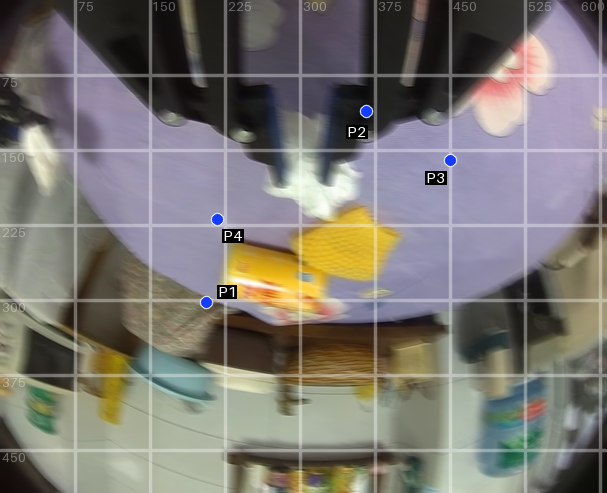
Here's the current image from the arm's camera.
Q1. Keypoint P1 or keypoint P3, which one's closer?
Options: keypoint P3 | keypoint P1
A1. keypoint P3

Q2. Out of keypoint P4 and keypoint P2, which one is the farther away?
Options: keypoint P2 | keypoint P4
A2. keypoint P4

